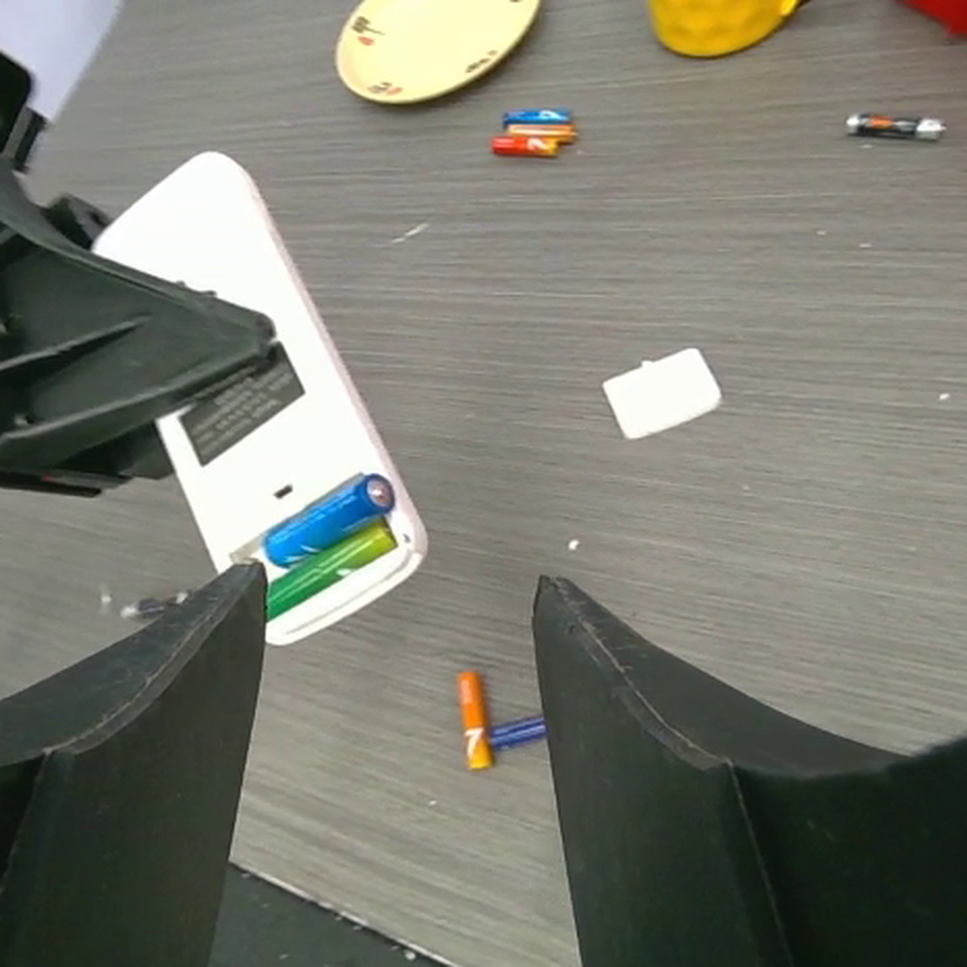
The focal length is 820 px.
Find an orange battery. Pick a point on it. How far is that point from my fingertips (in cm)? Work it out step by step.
Where the fingertips would meet: pixel (396, 596), depth: about 14.9 cm
Orange battery: pixel (472, 683), depth: about 36.8 cm
Ahead = object depth - fingertip depth = 36.8 - 14.9 = 21.9 cm
Right of the fingertips: about 3.0 cm
Down from the fingertips: about 6.6 cm
Straight-line distance = sqrt(ahead^2 + right^2 + down^2) = sqrt(21.9^2 + 3.0^2 + 6.6^2) = 23.1 cm
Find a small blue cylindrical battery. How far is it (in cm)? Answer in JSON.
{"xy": [360, 503], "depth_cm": 19.3}
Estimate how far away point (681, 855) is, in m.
0.070
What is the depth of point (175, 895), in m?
0.097
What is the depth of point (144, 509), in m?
0.497
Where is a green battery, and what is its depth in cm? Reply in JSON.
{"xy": [355, 550], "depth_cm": 19.7}
